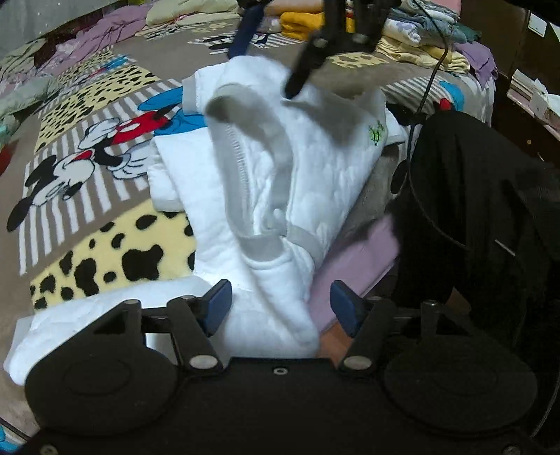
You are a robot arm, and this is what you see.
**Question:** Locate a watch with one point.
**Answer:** I don't see any watch in this image.

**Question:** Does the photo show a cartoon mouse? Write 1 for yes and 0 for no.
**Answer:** 1

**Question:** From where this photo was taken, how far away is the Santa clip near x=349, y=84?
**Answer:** I'd need a view that shows the Santa clip, and this one doesn't.

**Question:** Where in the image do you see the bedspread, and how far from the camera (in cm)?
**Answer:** x=105, y=251, 19.6 centimetres

